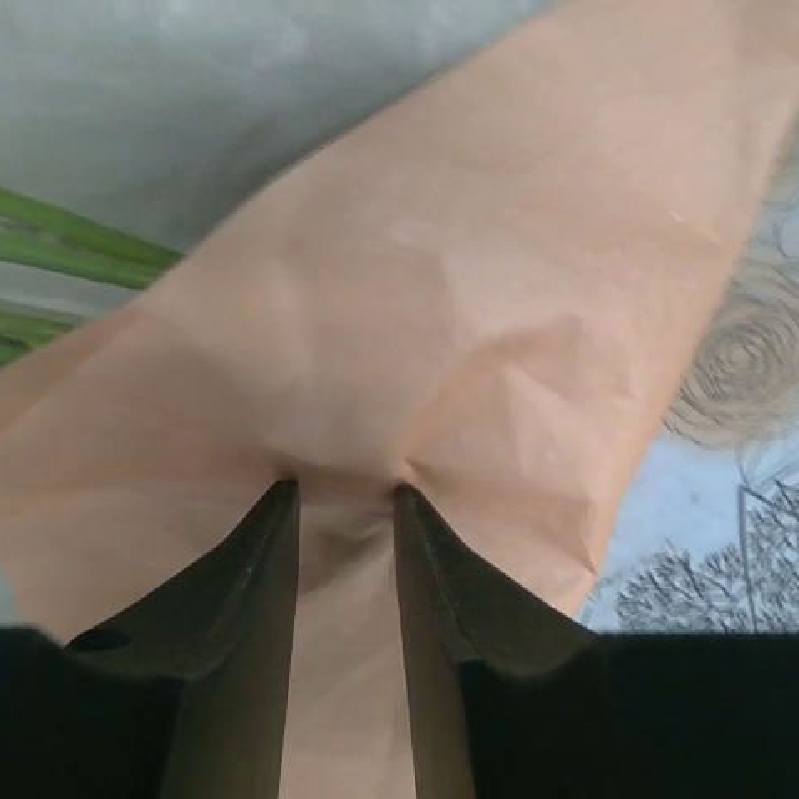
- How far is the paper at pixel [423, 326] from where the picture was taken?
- The depth is 13.2 cm.
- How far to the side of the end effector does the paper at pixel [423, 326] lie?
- 1.4 cm to the right to line up with the paper at pixel [423, 326].
